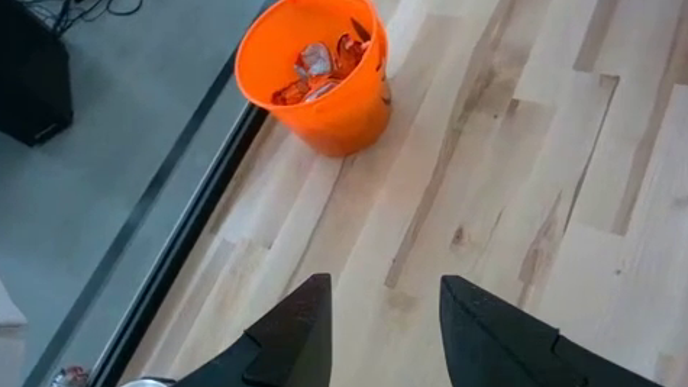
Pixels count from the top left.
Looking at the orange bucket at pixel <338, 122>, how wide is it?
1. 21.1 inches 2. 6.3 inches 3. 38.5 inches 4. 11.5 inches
2
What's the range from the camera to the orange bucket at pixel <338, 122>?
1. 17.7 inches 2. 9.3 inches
1
